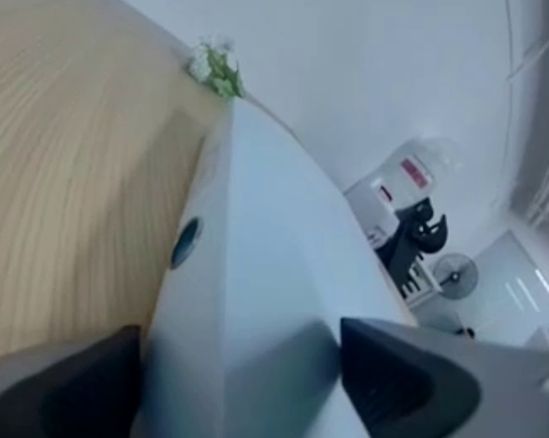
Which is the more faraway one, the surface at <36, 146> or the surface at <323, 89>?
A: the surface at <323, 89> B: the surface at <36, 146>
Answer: A
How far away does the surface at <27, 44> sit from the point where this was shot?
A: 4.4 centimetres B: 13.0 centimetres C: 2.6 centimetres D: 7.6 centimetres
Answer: B
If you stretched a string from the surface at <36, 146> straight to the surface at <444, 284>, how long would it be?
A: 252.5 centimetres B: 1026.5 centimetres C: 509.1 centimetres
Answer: C
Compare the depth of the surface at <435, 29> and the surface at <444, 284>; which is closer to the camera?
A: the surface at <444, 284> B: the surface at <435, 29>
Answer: B
